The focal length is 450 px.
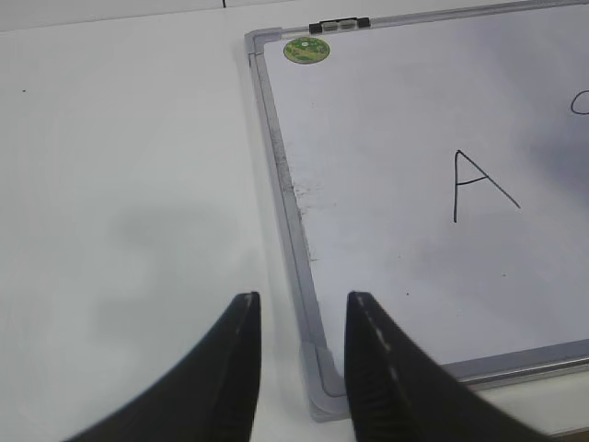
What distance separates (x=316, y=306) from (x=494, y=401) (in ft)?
0.430

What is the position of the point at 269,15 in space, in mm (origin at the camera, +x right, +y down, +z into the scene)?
(-34, -255, 609)

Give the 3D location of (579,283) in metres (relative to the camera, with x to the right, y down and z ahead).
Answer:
(0.212, 0.057, 0.340)

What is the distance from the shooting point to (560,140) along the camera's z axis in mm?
434

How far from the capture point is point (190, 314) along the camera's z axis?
343mm

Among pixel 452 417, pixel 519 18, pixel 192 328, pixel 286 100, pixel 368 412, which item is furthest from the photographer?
pixel 519 18

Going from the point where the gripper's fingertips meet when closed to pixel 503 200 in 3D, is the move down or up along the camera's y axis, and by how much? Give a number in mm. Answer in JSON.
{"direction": "up", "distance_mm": 40}

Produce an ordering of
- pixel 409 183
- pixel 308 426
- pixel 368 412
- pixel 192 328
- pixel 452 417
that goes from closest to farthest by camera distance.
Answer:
pixel 452 417 < pixel 368 412 < pixel 308 426 < pixel 192 328 < pixel 409 183

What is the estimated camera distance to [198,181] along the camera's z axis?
0.428 metres

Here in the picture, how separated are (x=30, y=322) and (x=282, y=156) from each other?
250 mm

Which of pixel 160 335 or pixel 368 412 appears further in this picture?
pixel 160 335

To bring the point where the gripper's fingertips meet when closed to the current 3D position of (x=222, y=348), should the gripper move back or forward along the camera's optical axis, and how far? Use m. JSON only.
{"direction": "back", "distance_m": 0.032}

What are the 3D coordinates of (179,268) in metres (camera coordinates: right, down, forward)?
(-0.093, 0.051, 0.369)

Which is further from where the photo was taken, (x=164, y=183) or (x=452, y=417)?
(x=164, y=183)

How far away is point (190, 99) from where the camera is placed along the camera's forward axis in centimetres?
50.4

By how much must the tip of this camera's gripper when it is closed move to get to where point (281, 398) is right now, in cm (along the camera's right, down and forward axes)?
(-1.2, 9.2, 18.2)

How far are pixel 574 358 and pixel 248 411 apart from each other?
0.946ft

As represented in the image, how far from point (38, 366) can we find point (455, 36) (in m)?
0.540

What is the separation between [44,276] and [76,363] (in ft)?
0.280

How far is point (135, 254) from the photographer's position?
1.242ft

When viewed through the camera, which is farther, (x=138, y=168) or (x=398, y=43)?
(x=398, y=43)

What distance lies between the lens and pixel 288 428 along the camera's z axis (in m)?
0.290

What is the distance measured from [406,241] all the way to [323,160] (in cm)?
11.4

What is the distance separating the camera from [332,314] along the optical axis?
1.086ft

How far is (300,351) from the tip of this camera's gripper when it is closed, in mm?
210

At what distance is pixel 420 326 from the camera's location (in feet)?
1.059

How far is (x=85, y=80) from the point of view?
1.747 ft
